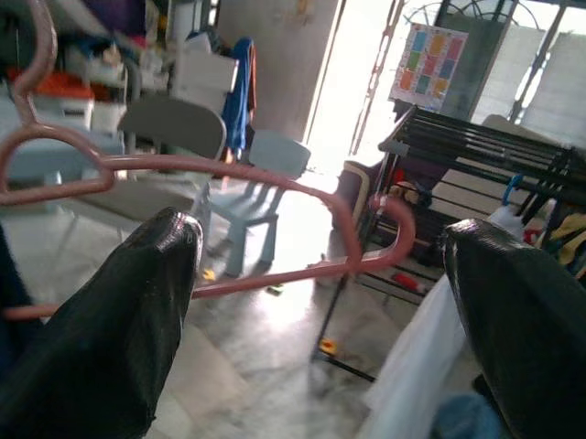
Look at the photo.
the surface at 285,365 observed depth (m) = 1.223
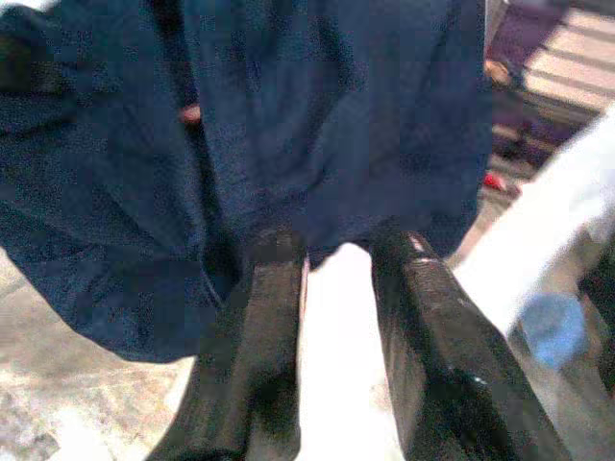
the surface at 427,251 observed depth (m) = 0.076
